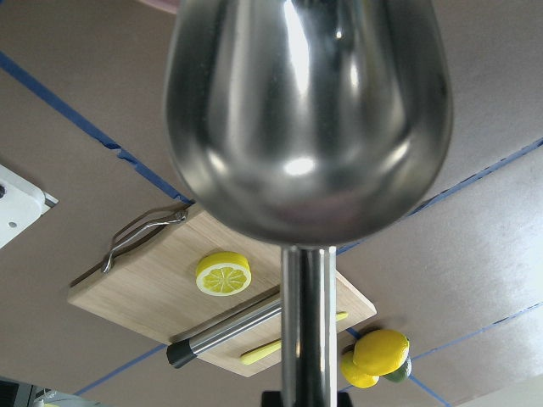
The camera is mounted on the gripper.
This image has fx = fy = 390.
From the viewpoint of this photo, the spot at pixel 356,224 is 9.6 cm away.
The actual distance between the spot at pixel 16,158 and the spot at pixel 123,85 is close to 11.4 cm.
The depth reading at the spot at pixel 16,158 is 32.0 cm.
